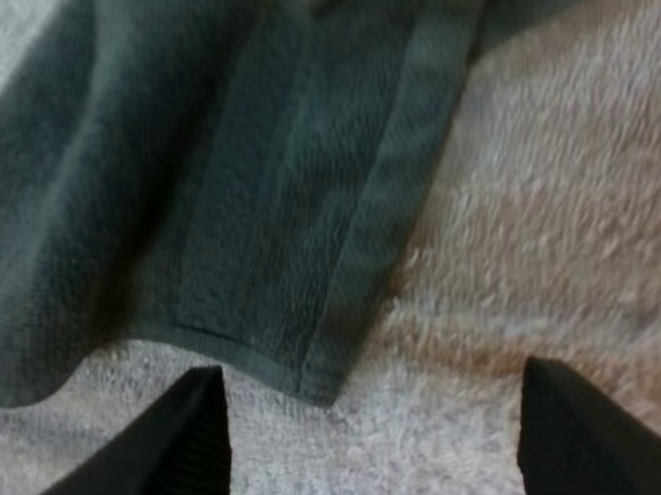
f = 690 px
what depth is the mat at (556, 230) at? 20.2 centimeters.
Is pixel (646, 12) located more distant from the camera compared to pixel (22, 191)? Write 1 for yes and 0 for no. 0
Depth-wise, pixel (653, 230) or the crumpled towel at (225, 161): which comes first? Pixel (653, 230).
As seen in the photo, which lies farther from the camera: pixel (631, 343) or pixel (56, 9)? Pixel (56, 9).
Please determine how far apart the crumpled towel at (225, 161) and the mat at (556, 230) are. 10.6 centimeters.
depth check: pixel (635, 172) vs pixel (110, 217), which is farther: Pixel (110, 217).
